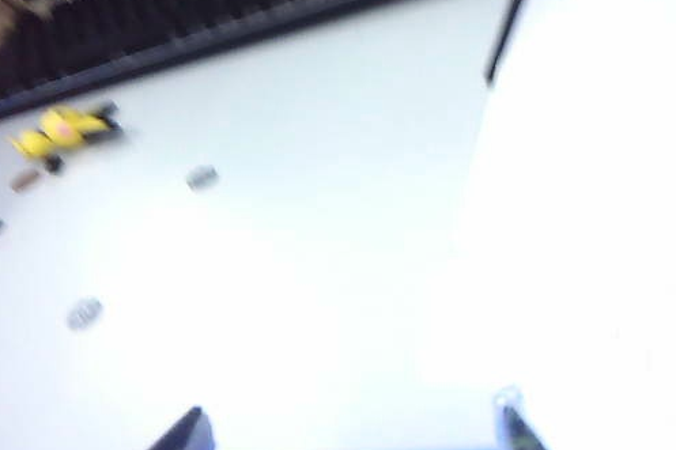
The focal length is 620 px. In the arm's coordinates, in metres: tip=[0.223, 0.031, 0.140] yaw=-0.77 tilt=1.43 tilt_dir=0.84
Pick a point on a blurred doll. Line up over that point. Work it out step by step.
Blurred doll: pixel (63, 133)
Spot straight below the gripper: below the image
Gap right in the image ≈ -0.283 m
Gap up in the image ≈ 0.301 m
Image right, in the arm's axes = (cos(yaw), sin(yaw)) = (cos(-0.77), sin(-0.77)) = (0.718, -0.696)
Image up, in the arm's axes = (-sin(yaw), cos(yaw)) = (0.696, 0.718)
Move = gap right * image right + gap up * image up = -0.283 * (0.718, -0.696) + 0.301 * (0.696, 0.718) = (0.006, 0.413) m
New position = tip + move = (0.223, 0.031) + (0.006, 0.413) = (0.229, 0.444) m
Distance to move = sqrt(0.006^2 + 0.413^2) = 0.413 m
Lined up already (within 0.02 m)? 0.413 >= 0.02, so no
